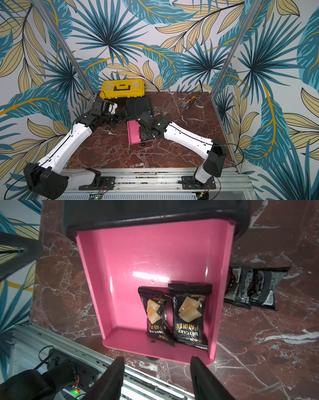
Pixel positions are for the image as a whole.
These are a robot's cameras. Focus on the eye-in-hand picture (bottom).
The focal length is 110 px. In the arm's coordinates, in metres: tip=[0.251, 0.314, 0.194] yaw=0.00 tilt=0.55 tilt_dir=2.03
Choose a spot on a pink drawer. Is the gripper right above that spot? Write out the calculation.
Pink drawer: pixel (138, 260)
Where the gripper would land: (170, 337)
Gap right in the picture ~ -0.044 m
Gap up in the picture ~ 0.102 m
Picture right, in the arm's axes = (cos(yaw), sin(yaw)) = (cos(0.00), sin(0.00)) = (1.000, 0.000)
Picture up, in the arm's axes = (-sin(yaw), cos(yaw)) = (0.000, 1.000)
Move = gap right * picture right + gap up * picture up = -0.044 * (1.000, 0.000) + 0.102 * (0.000, 1.000) = (-0.044, 0.102) m
New position = tip + move = (0.251, 0.314) + (-0.044, 0.102) = (0.207, 0.416) m
Length of the move = sqrt((-0.044)**2 + 0.102**2) = 0.111 m
Lined up (within 0.02 m)? 0.111 >= 0.02, so no
